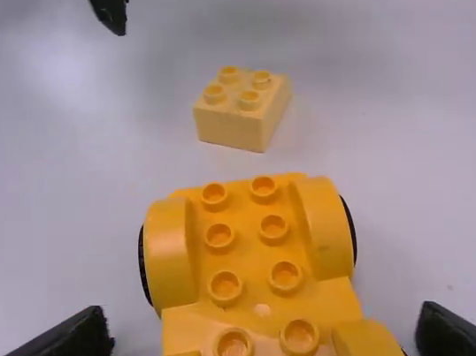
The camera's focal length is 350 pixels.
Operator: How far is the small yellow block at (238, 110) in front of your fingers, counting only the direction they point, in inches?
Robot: 3.0in.
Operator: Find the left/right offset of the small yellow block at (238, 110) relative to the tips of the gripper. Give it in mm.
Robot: Left 10mm.
